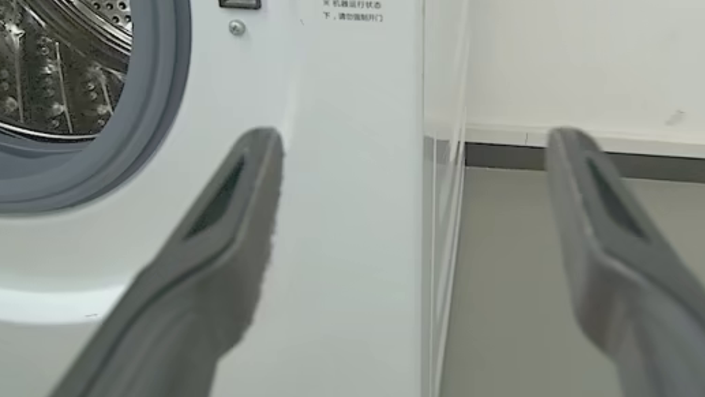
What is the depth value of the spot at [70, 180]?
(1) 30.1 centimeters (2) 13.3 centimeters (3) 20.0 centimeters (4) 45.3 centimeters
4
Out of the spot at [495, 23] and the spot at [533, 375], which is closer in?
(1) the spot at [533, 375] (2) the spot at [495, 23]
1
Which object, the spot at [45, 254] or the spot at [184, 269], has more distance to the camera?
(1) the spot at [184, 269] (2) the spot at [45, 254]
2
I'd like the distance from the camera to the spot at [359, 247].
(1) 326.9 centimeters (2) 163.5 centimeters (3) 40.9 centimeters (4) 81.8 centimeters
3
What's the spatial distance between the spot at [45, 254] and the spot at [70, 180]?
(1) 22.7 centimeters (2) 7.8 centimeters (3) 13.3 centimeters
2
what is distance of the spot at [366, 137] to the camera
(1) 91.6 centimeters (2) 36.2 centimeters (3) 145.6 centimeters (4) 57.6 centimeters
2
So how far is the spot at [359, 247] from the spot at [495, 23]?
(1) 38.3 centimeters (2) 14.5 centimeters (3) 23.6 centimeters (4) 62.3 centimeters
4
